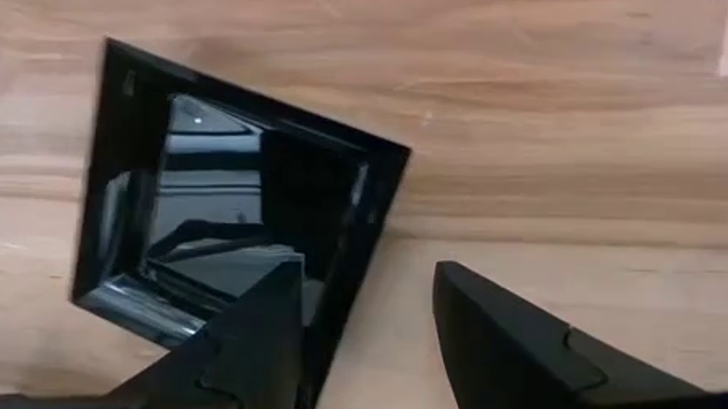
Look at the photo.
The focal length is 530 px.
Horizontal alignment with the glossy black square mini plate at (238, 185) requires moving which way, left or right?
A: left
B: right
A
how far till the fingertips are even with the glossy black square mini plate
15 mm
